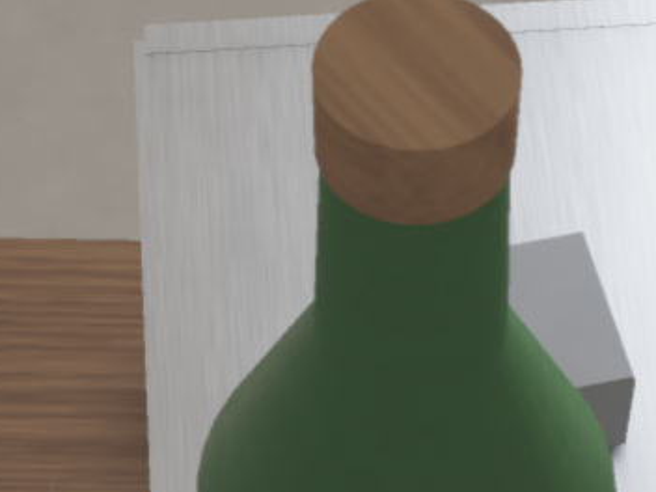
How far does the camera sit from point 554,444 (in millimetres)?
406

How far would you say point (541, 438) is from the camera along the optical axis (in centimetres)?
40.1

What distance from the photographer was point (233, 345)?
0.677 metres

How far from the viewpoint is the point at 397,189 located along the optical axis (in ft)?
1.114

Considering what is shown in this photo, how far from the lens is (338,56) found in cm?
34.2

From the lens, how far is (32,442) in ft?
3.414

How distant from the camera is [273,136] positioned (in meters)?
0.722
